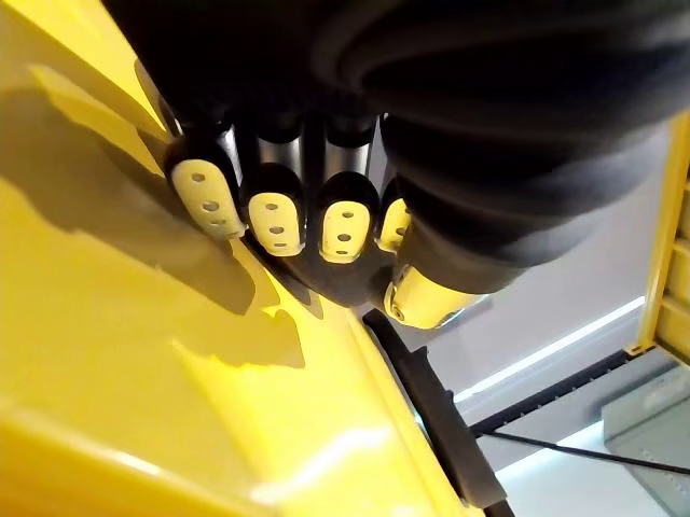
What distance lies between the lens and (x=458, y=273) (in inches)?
2.77

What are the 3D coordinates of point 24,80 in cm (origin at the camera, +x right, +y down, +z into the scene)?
(-9.5, -5.5, 9.3)

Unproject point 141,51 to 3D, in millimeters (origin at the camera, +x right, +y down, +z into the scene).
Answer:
(-51, -53, 79)

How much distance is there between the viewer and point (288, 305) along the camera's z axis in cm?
16.8

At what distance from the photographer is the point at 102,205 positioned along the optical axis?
89 millimetres

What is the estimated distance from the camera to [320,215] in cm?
11.9

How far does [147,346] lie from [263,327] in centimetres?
5.7

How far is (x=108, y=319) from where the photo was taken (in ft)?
0.226

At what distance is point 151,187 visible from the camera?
0.118m

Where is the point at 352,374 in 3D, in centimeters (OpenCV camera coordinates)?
(0.0, 6.0, 18.7)

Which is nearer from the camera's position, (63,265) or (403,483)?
(63,265)

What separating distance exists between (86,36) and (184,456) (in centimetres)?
19.9

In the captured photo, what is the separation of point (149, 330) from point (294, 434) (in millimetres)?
53

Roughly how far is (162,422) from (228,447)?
0.016 m

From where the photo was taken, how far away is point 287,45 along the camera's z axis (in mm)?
72

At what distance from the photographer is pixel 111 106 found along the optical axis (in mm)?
132

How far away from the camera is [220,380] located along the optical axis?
0.086 meters

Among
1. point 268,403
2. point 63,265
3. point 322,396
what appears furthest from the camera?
point 322,396

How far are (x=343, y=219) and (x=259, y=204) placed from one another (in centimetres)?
3.0

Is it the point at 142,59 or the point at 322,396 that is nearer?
the point at 142,59

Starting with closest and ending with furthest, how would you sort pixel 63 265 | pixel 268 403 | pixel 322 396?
pixel 63 265 < pixel 268 403 < pixel 322 396

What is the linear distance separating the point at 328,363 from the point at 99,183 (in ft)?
0.387

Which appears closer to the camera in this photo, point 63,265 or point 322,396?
point 63,265
